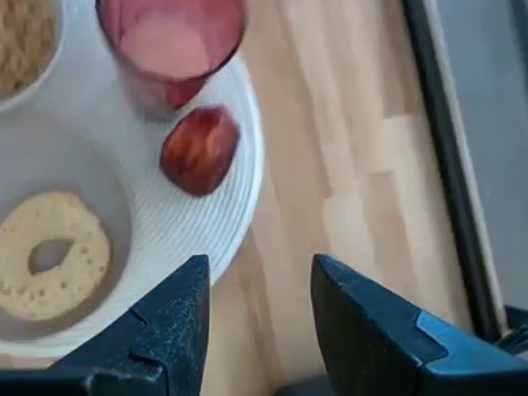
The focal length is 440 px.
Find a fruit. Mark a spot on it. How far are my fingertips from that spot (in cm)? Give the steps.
Where the fingertips would meet: pixel (269, 280), depth ≈ 10.9 cm
Fruit: pixel (198, 149), depth ≈ 35.5 cm
Ahead = object depth − fingertip depth = 35.5 − 10.9 = 24.6 cm
Right of the fingertips ≈ -3.3 cm
Down from the fingertips ≈ -6.3 cm
Distance = √(ahead² + right² + down²) = √(24.6² + (-3.3)² + (-6.3)²) = 25.6 cm
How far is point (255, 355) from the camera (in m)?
0.419
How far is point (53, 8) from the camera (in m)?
0.355
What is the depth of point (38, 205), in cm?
37.2
